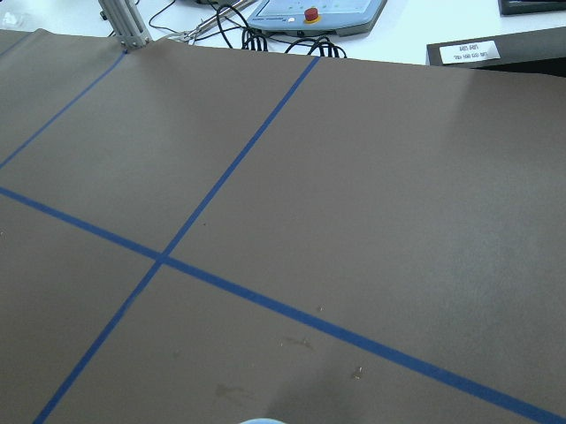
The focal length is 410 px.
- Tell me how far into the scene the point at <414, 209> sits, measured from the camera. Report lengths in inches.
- Depth: 16.7 in.
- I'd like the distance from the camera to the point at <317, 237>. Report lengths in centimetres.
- That's 42.9 cm.
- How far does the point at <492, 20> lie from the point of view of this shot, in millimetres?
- 764 mm from the camera.
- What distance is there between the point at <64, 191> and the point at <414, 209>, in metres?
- Straight line: 0.471 m.
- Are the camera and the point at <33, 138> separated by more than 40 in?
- No
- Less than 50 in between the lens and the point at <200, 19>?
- Yes
